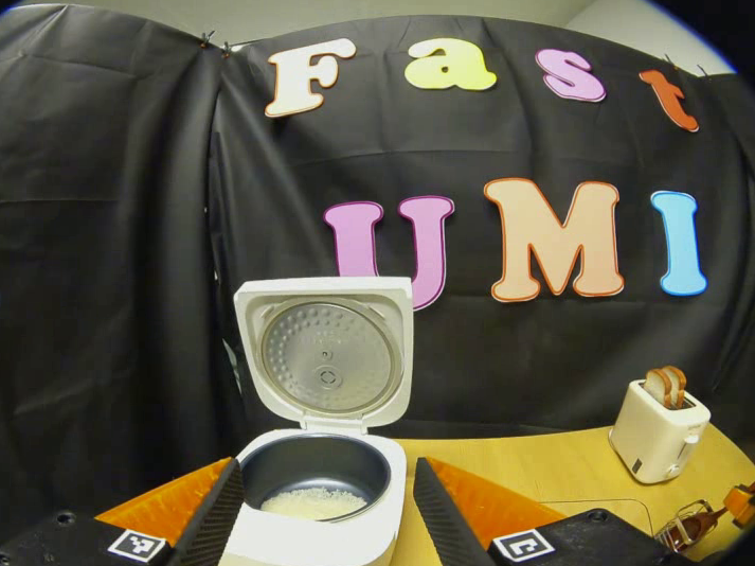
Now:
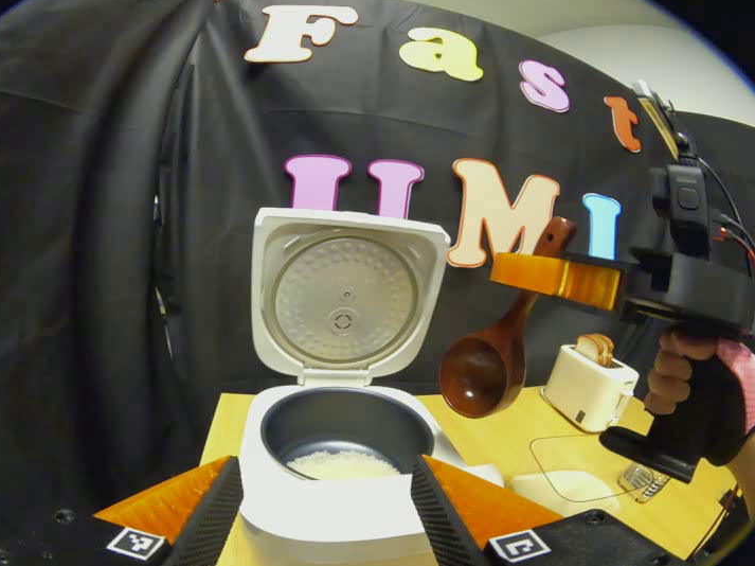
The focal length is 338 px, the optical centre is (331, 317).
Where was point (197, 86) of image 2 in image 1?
[226, 152]
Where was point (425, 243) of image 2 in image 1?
[386, 300]
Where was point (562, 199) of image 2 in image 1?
[624, 205]
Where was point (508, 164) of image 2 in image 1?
[551, 176]
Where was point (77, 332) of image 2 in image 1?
[146, 376]
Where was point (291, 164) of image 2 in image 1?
[329, 215]
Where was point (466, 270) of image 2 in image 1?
[519, 305]
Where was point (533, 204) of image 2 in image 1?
[588, 216]
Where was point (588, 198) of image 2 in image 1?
[656, 198]
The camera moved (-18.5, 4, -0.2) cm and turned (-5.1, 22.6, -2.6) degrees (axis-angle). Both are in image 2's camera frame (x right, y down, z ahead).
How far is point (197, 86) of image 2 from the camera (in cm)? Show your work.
Same point in image 1: (226, 152)
Lens distortion: too large to triangulate
Estimated depth ≈ 50.9 cm
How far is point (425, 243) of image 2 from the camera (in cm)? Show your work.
Same point in image 1: (386, 300)
Lens distortion: too large to triangulate
Estimated depth ≈ 35.5 cm
